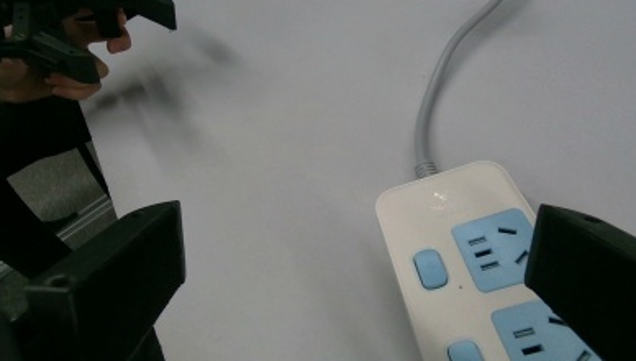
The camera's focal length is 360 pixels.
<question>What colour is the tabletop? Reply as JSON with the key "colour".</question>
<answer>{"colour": "grey"}</answer>
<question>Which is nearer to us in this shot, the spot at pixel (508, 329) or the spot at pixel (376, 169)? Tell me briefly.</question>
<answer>The spot at pixel (508, 329).</answer>
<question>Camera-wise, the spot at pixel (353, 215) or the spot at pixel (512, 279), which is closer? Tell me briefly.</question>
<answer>I'd say the spot at pixel (512, 279).</answer>
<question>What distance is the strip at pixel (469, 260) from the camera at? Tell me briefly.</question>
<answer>It's about 16.0 centimeters away.</answer>
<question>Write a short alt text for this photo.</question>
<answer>Power strip on a table between gripper jaws</answer>
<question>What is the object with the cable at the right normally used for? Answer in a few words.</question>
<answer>Powering several electrical devices</answer>
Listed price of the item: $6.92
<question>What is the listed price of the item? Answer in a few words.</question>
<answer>$6.92</answer>
